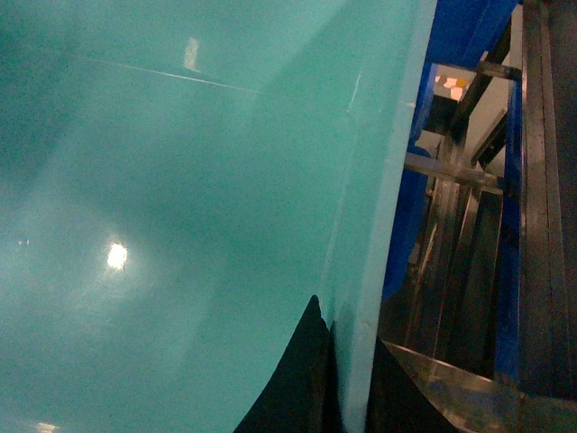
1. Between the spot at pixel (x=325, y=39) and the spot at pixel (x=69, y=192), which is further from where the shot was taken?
the spot at pixel (x=69, y=192)
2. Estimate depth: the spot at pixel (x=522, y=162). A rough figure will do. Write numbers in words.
thirty-nine centimetres
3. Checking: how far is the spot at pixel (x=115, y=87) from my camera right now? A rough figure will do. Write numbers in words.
twenty centimetres
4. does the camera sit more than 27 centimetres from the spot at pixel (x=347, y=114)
no
